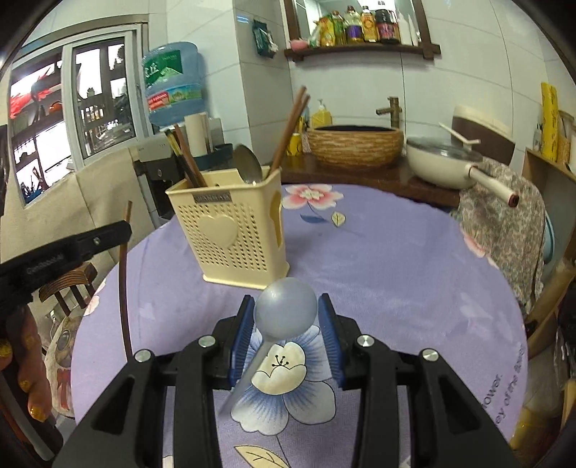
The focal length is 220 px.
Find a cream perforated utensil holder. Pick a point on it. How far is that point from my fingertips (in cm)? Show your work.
Where the fingertips would meet: at (289, 304), depth ≈ 12.9 cm
Cream perforated utensil holder: at (230, 220), depth ≈ 25.0 cm
Forward = object depth − fingertip depth = 25.0 − 12.9 = 12.1 cm
Right of the fingertips ≈ -6.7 cm
Down from the fingertips ≈ -6.4 cm
Total distance = √(forward² + right² + down²) = √(12.1² + (-6.7)² + (-6.4)²) = 15.2 cm
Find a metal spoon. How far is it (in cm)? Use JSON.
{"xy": [244, 160], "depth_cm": 25.0}
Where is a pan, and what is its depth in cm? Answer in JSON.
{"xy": [445, 165], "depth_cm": 48.6}
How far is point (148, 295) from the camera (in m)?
0.315
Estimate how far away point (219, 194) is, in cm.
23.2
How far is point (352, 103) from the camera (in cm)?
90.8
